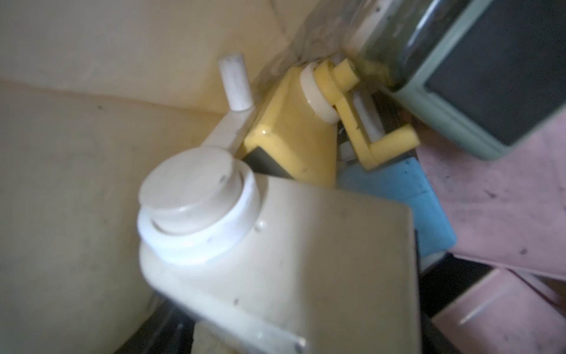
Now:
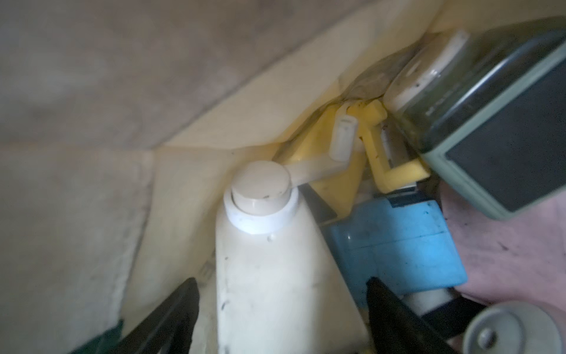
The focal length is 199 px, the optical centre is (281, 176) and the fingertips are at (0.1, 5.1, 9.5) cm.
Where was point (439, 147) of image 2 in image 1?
[415, 77]
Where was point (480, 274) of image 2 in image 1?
[470, 230]
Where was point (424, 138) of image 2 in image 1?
[395, 69]
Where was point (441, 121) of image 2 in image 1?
[414, 39]
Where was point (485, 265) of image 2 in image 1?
[473, 219]
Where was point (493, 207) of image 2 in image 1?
[488, 144]
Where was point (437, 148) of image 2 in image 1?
[414, 79]
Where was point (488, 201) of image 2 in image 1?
[481, 138]
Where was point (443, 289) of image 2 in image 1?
[433, 254]
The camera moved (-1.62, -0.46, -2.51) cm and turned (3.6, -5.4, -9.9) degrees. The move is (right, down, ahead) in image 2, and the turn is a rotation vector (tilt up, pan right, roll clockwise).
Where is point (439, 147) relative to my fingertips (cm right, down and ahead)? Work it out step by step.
Match in image 1: (415, 77)
Lens distortion: small
With the camera's turn undone = (415, 77) rotated by (-3.6, 5.4, 9.9) degrees = (455, 112)
Disparity in y = 112 - 147 = -35 px
Pixels from centre = 112 - 176 = -64 px
Depth = (focal length * move down - pixels from centre * move ahead) / disparity = (199 * (-0.46) - (-64) * (-2.51)) / (-35) = (-91.54 - 160.64) / (-35) = -252.18 / (-35) = 7.2 cm
Right of the camera = (x - centre x) * depth / focal length = (439 - 281) * 7.2 / 199 = 5.7 cm
Down from the camera = (y - centre y) * depth / focal length = (147 - 176) * 7.2 / 199 = -1.0 cm
From the fingertips = (right, down, depth) - fingertips = (5.7, -1.0, 7.2) - (0.1, 5.1, 9.5) = (5.6, -6.1, -2.3) cm
Would the fingertips close on that exact spot? no
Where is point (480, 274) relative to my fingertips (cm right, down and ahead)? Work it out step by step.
Match in image 1: (470, 230)
Lens distortion: small
With the camera's turn undone = (470, 230) rotated by (-3.6, 5.4, 9.9) degrees = (500, 288)
Disparity in x = 500 - 480 = 20 px
Pixels from centre = 500 - 281 = 219 px
Depth = (focal length * move right - pixels from centre * move ahead) / disparity = (199 * (-1.62) - 219 * (-2.51)) / 20 = (-322.38 - (-549.69)) / 20 = 227.31 / 20 = 11.4 cm
Right of the camera ≈ 11.5 cm
Down from the camera ≈ 5.3 cm
From the fingertips = (right, down, depth) - fingertips = (11.5, 5.3, 11.4) - (0.1, 5.1, 9.5) = (11.4, 0.2, 1.9) cm
Would the fingertips close on that exact spot? no
